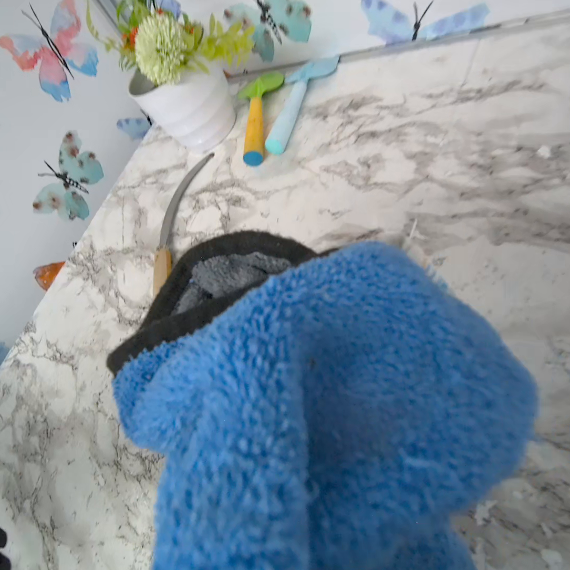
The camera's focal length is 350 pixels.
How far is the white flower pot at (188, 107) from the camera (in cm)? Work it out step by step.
Physical size: about 12.3 cm
Edges: (145, 112), (233, 106)
Size in pixels = sqrt((233 - 145)^2 + (112 - 106)^2) = 88 px
Depth = focal length * physical size / size in pixels = 350 * 12.3 / 88 = 48.9 cm
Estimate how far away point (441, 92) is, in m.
0.361
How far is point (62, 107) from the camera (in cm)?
60.5
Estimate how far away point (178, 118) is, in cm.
47.0
